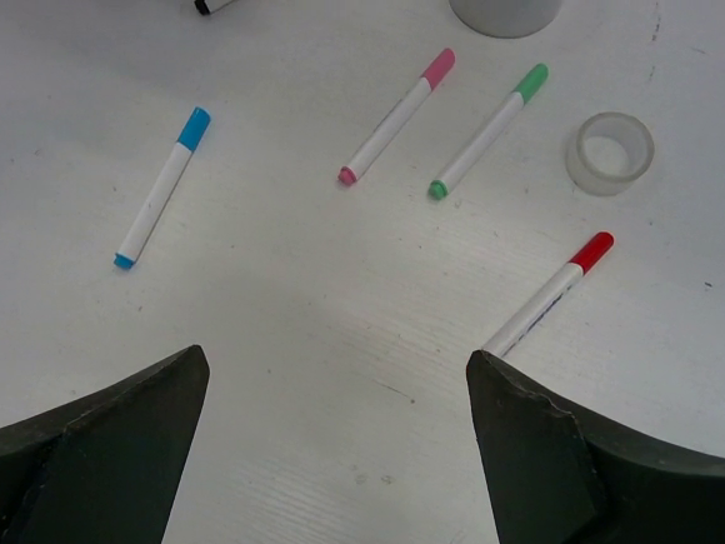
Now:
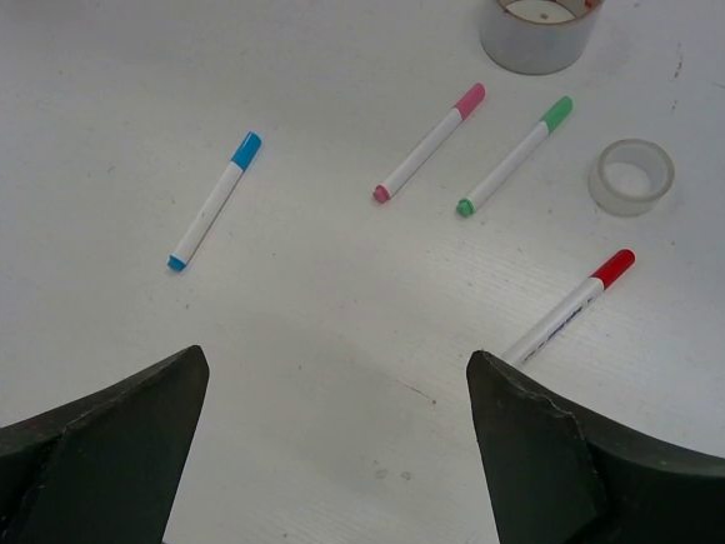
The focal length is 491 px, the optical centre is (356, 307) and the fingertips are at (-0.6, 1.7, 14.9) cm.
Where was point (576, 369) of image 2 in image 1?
[557, 360]
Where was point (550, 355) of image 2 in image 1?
[530, 346]
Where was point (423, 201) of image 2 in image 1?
[392, 183]
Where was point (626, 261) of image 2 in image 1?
[605, 244]
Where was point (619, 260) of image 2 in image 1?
[598, 243]
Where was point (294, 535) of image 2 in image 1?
out of view
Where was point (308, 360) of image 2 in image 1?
[277, 363]
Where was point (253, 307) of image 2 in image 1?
[213, 306]
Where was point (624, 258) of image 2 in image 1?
[603, 240]
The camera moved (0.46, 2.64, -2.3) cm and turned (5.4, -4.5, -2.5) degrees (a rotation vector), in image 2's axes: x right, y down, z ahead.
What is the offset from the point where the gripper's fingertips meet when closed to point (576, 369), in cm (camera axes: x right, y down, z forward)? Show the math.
In image 1: (557, 360)
Lens distortion: small
With the camera's turn undone = (557, 360) rotated by (-5.4, 4.5, 2.5) degrees = (604, 420)
Shift in y = 420 - 369 = 51 px
Pixels from centre = 420 - 307 = 113 px
Depth = (focal length · move down - pixels from centre · move ahead) / shift = (491 · 2.64 - 113 · (-2.3)) / 51 = (1296.24 - (-259.9)) / 51 = 1556.14 / 51 = 30.5 cm
Right of the camera = (x - centre x) · depth / focal length = (576 - 356) · 30.5 / 491 = 13.7 cm
Down from the camera = (y - centre y) · depth / focal length = (369 - 307) · 30.5 / 491 = 3.9 cm
From the fingertips = (right, down, depth) - fingertips = (13.7, 3.9, 30.5) - (-0.6, 1.7, 14.9) = (14.3, 2.2, 15.6) cm
Between the fingers? no
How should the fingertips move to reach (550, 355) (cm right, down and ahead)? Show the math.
In image 1: (530, 346)
Lens distortion: small
With the camera's turn undone = (530, 346) rotated by (-5.4, 4.5, 2.5) degrees = (574, 404)
Shift in y = 404 - 355 = 49 px
Pixels from centre = 404 - 307 = 97 px
Depth = (focal length · move down - pixels from centre · move ahead) / shift = (491 · 2.64 - 97 · (-2.3)) / 49 = (1296.24 - (-223.1)) / 49 = 1519.34 / 49 = 31.0 cm
Right of the camera = (x - centre x) · depth / focal length = (550 - 356) · 31.0 / 491 = 12.2 cm
Down from the camera = (y - centre y) · depth / focal length = (355 - 307) · 31.0 / 491 = 3.0 cm
From the fingertips = (right, down, depth) - fingertips = (12.2, 3.0, 31.0) - (-0.6, 1.7, 14.9) = (12.8, 1.3, 16.1) cm
Between the fingers? no
